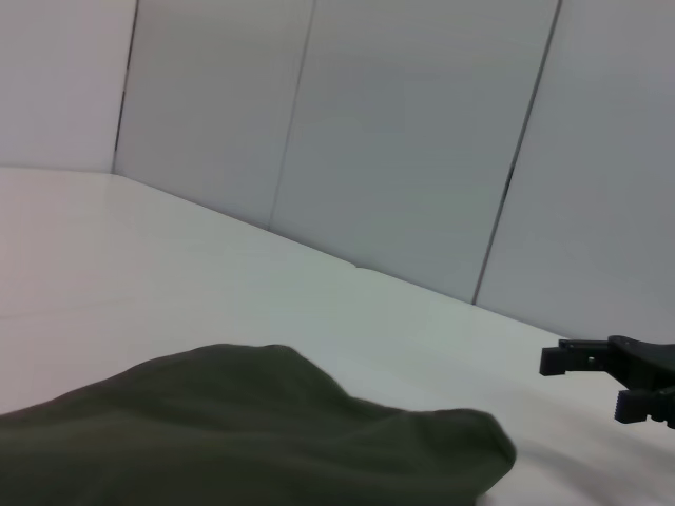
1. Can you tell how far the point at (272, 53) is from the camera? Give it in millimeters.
about 1056 millimeters
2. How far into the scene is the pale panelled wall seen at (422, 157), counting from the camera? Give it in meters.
about 0.938 meters
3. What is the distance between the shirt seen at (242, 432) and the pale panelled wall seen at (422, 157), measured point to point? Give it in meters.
about 0.620 meters
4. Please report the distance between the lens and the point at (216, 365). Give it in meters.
about 0.507 meters
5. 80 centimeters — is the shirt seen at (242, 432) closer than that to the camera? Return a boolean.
true
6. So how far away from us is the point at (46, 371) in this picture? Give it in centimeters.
about 43.7 centimeters
